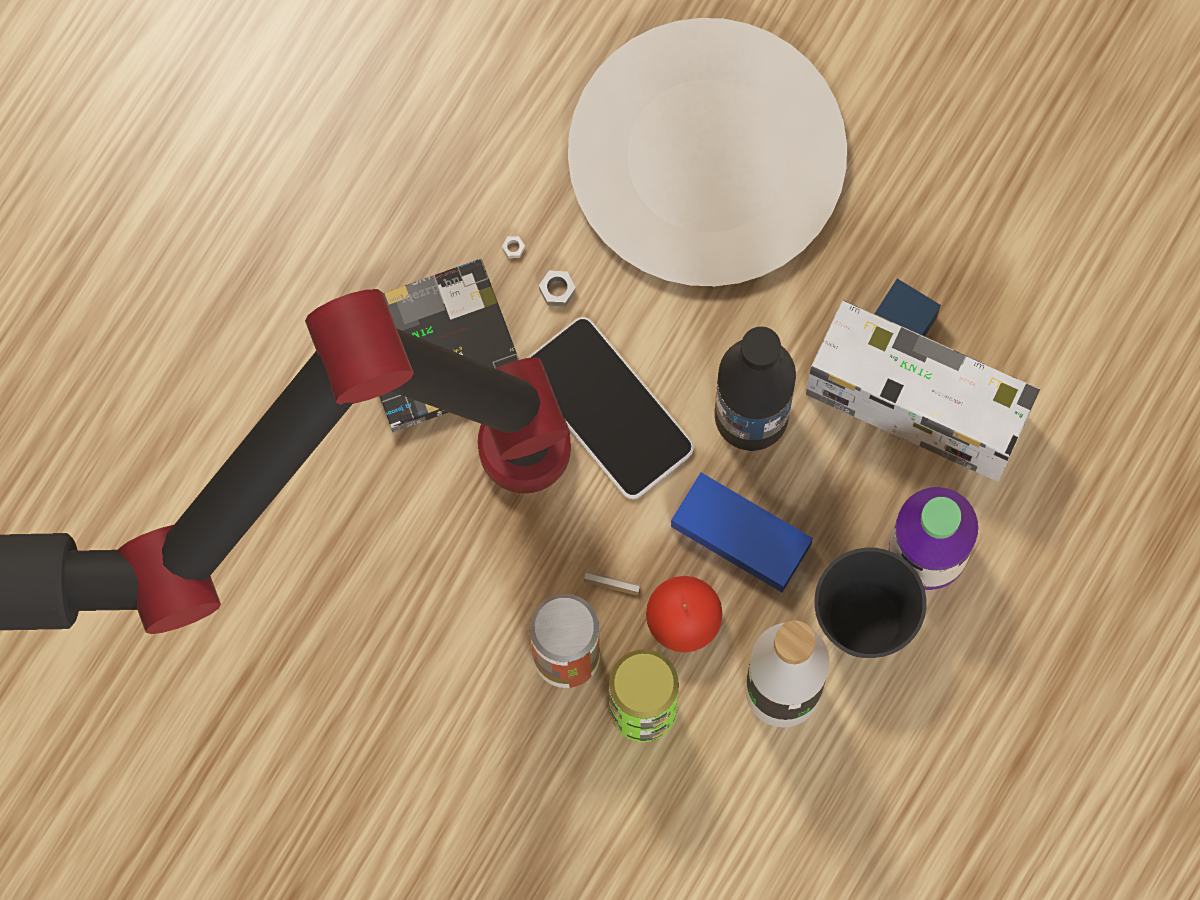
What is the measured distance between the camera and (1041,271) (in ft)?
10.969

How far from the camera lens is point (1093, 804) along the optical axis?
3.250 metres

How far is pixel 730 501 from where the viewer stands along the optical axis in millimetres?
3276

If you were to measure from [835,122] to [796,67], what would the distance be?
0.056 meters

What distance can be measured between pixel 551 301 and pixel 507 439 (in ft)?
0.704

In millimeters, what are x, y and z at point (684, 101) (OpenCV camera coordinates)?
(69, -284, 3371)

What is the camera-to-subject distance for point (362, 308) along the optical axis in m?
2.793

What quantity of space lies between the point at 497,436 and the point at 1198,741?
2.002 ft

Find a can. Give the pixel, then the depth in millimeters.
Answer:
(643, 695), 3135 millimeters

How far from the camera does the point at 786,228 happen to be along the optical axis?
10.956 feet

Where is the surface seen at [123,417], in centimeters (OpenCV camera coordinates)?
(-38.3, -2.6, 332.1)

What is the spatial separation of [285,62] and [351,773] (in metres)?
0.590

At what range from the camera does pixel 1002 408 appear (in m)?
3.219

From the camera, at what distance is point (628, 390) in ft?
10.877

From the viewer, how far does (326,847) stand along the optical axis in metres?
3.246
